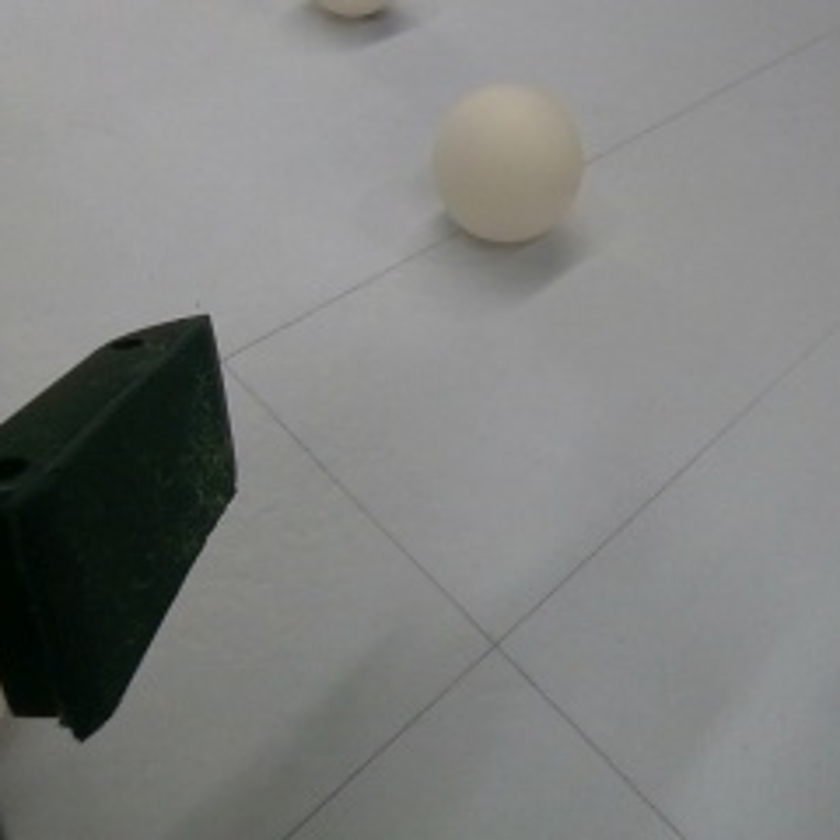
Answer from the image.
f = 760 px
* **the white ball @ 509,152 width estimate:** 3.6 cm
